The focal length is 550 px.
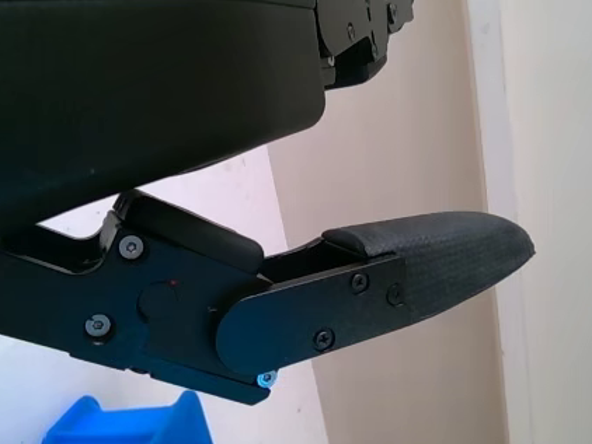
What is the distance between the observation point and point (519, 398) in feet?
2.273

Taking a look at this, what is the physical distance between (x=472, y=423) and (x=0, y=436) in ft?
2.322

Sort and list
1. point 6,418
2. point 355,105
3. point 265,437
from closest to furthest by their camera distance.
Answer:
1. point 6,418
2. point 265,437
3. point 355,105

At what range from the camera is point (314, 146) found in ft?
2.343

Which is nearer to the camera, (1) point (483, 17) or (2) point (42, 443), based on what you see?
(2) point (42, 443)

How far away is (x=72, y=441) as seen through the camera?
253 millimetres

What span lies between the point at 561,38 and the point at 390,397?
20.73 inches

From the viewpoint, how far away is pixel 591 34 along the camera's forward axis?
0.603 meters

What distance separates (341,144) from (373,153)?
0.042 meters

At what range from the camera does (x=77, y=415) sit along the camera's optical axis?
0.272m

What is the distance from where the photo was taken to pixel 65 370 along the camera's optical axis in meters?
0.279

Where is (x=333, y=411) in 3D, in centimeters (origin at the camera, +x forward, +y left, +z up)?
(85.0, -5.8, -29.7)

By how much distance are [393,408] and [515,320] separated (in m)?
0.255

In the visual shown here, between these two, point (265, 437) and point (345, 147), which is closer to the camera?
point (265, 437)

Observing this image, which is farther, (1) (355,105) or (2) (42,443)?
(1) (355,105)

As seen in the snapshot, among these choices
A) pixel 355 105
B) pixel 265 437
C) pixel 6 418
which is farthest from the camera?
pixel 355 105

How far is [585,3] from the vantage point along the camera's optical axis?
59.6 cm

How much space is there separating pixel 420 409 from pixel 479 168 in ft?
1.235

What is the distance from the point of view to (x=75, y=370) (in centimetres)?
28.5

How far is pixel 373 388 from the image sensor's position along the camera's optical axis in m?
0.818

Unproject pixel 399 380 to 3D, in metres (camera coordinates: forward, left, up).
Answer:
(0.801, -0.152, -0.234)

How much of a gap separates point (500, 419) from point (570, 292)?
0.219 metres

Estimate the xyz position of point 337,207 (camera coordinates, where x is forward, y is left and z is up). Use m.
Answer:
(0.730, -0.054, 0.018)
